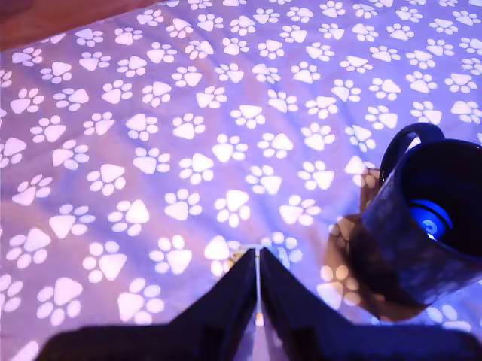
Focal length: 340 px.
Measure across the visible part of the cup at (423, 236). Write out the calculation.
Actual size ≈ 12.0 cm
Endpoints: (396, 302), (464, 141)
Size in the image = √((464 - 396)² + (302 - 141)²) = 175 px
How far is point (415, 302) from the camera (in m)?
0.243
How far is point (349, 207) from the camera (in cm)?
28.8
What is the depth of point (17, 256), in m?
0.262
